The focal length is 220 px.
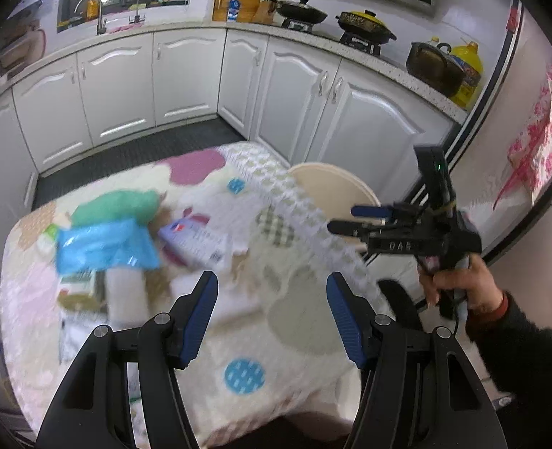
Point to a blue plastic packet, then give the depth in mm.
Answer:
[106, 247], 178 mm

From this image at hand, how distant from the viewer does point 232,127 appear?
1445 mm

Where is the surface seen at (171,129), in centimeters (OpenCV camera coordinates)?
(-71.8, -65.6, 131.9)

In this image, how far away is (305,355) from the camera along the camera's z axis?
0.218m

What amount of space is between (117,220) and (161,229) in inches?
2.33

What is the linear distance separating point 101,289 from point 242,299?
161 millimetres

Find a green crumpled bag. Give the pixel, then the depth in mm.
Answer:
(120,204), 226 mm

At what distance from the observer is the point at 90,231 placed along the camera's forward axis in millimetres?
188

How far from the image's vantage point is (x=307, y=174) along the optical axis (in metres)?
0.570

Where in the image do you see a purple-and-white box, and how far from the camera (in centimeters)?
(196, 244), 23.7 centimeters

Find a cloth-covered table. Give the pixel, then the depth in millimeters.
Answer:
(296, 312), 250 millimeters

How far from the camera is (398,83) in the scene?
1.645 ft

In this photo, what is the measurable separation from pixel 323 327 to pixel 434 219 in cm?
17.4

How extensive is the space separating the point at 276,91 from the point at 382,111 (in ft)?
1.826

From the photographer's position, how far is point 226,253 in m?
0.245

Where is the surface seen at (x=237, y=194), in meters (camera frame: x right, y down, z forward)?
(-0.060, -0.048, 0.346)

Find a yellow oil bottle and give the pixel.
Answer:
(470,74)

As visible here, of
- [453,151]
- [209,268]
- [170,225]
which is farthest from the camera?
[453,151]

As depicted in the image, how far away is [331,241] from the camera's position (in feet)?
1.055

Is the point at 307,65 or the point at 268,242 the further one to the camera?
the point at 307,65

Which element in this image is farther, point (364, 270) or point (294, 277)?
point (364, 270)

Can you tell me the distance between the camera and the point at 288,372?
0.203 meters
